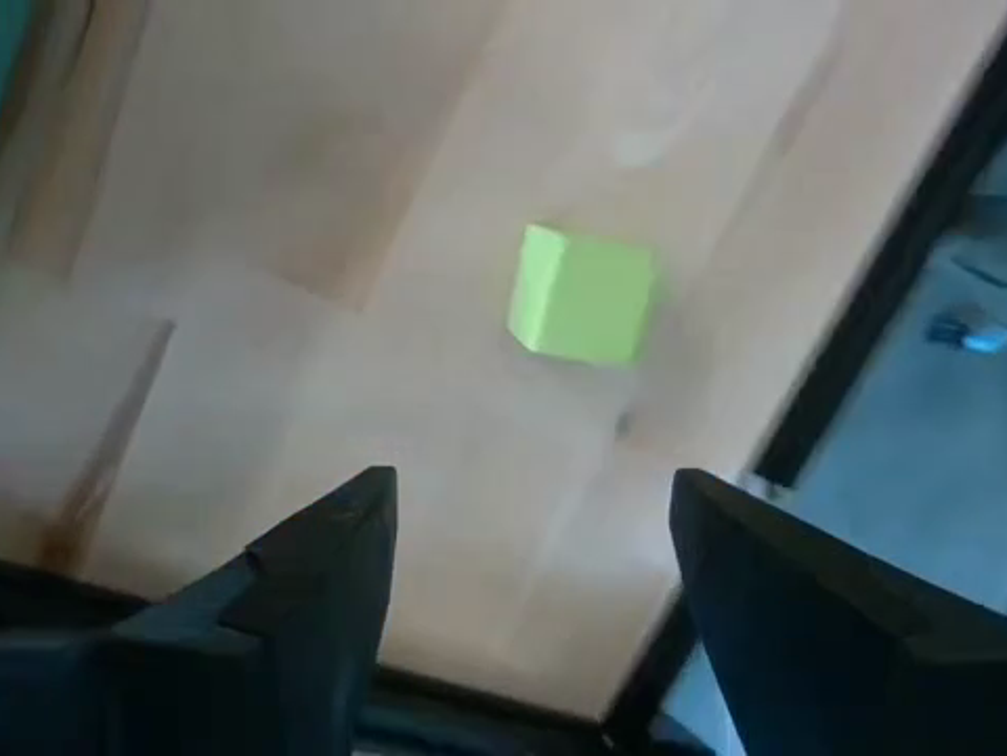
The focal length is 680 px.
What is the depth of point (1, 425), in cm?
18.2
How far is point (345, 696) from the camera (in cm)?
8.0
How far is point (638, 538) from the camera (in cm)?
23.5
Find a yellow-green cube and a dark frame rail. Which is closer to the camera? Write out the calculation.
Yellow-green cube: at (584, 299), depth ~ 17.1 cm
Dark frame rail: at (901, 232), depth ~ 21.9 cm
Depths: 17.1 < 21.9
Closer to the camera: yellow-green cube
